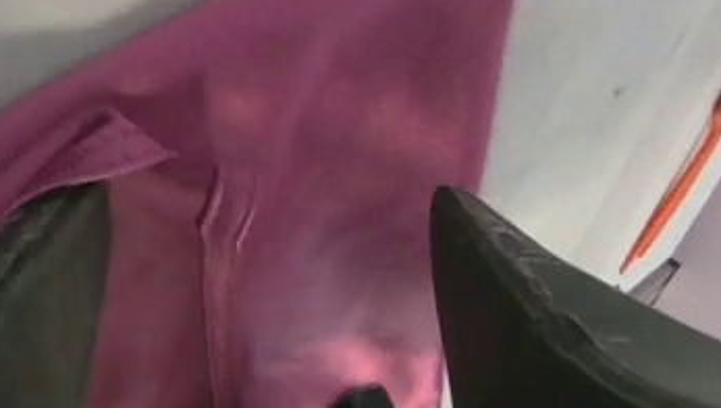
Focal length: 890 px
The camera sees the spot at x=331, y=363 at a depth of 269 mm.
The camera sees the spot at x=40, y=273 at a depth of 107 mm.
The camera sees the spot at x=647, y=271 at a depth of 735 mm.
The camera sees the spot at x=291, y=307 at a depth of 231 mm.
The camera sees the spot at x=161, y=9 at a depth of 142 mm.
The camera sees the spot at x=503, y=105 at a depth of 285 mm.
